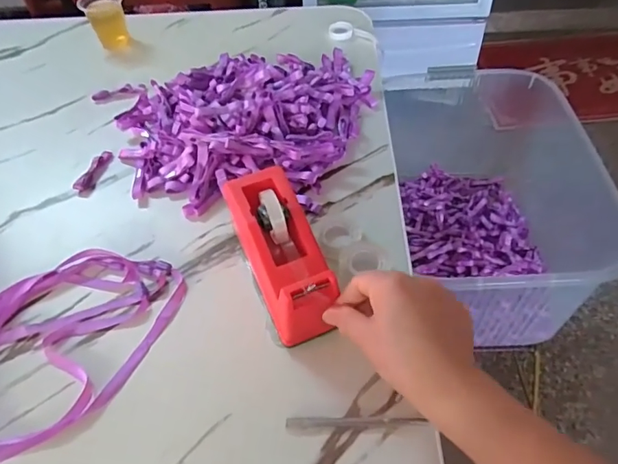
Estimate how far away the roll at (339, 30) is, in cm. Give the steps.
Endpoints: (328, 31), (353, 31)
True size ~ 3.8 cm
Size in the image = 353 - 328 = 25 px
Focal length ~ 470 px
Distance from the camera = focal length * true size / size in the image = 470 * 3.8 / 25 = 71.4 cm
